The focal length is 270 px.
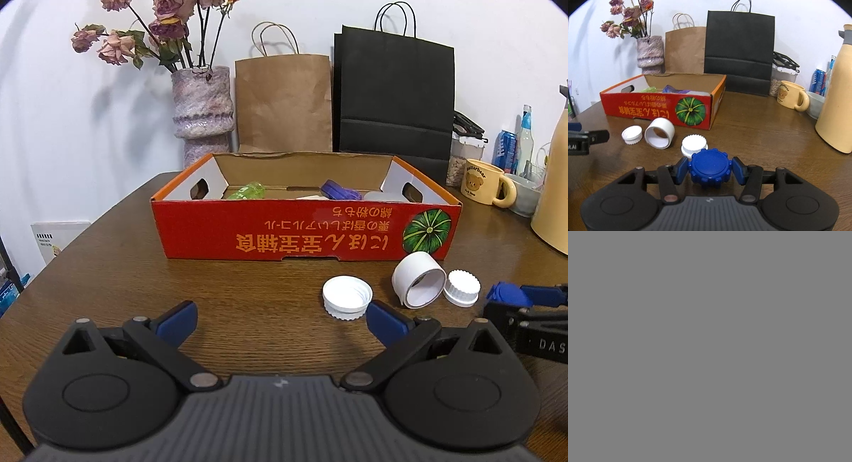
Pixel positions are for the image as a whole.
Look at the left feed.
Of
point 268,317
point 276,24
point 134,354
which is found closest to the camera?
point 134,354

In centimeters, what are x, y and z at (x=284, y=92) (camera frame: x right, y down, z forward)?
(0.4, -29.7, 49.2)

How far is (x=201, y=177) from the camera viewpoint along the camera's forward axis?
37.6 centimetres

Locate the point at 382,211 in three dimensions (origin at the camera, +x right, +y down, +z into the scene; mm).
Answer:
(94, -24, 239)

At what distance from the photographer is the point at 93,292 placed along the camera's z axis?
22.5 centimetres

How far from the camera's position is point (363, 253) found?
26.6 cm

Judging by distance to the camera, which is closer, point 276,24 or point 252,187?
point 252,187

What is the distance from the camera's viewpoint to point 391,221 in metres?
0.244

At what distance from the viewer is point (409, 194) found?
358 mm

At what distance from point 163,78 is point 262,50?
25.8 centimetres

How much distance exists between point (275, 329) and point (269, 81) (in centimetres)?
49.2

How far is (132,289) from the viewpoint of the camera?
23.3 cm

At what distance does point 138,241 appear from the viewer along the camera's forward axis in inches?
12.37

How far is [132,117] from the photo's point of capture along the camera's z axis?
57.5cm

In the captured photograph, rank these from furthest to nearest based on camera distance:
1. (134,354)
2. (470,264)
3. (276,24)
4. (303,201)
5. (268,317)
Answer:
(276,24) > (470,264) > (303,201) > (268,317) > (134,354)

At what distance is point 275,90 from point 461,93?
48.7cm

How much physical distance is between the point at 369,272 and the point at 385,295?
1.43 inches

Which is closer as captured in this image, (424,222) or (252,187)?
(424,222)

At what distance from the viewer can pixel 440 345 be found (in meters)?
0.080

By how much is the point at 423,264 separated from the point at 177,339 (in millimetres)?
184

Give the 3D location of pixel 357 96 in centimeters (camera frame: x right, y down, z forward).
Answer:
(14.5, -27.0, 44.5)

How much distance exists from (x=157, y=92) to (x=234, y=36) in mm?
239
